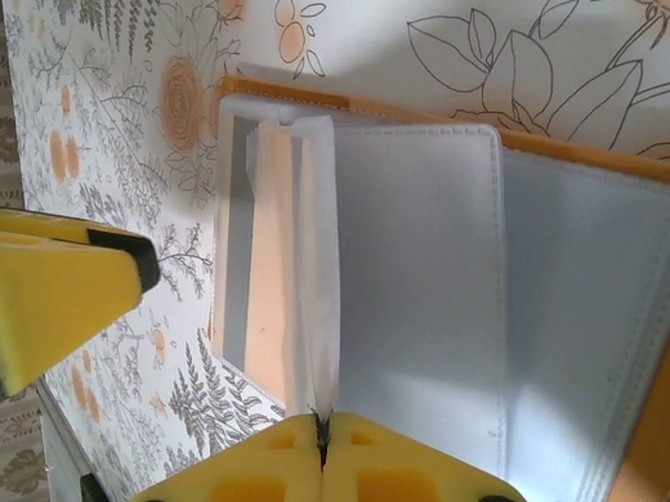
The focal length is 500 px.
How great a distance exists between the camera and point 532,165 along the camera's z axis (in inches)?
3.81

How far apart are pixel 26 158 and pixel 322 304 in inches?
18.46

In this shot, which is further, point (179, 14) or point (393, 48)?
point (179, 14)

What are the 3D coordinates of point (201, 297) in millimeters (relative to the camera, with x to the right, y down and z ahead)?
(-60, 21, 225)

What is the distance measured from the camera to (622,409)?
92 mm

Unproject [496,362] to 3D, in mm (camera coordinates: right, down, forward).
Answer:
(33, 23, 106)

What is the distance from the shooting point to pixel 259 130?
0.485 feet

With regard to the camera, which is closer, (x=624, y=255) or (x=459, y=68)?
(x=624, y=255)

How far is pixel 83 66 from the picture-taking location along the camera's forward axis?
0.30 m

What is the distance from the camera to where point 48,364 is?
0.12 meters

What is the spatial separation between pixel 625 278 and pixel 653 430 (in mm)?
27

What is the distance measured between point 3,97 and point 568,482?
0.60 metres

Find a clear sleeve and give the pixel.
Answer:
(312, 301)

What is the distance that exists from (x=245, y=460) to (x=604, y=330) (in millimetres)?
66

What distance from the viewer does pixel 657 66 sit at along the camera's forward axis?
0.09 m

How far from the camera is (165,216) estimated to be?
0.24m

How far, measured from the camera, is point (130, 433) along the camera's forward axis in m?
0.34
